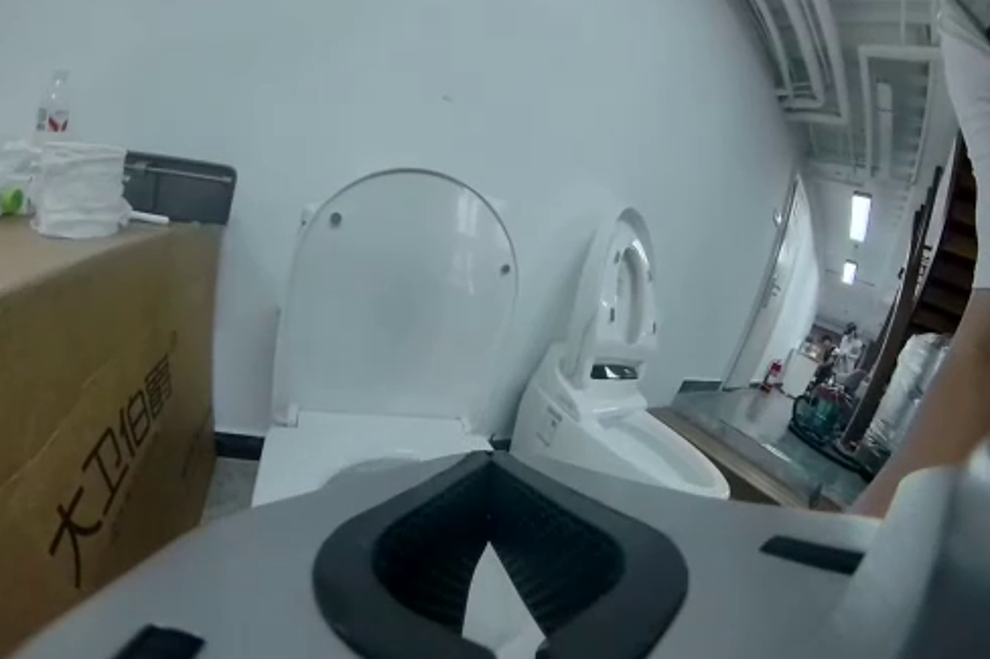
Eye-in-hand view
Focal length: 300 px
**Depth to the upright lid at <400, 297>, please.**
0.443 m

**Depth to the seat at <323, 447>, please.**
0.367 m

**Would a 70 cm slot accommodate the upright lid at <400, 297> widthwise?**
yes

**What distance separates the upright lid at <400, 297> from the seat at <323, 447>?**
0.240 m

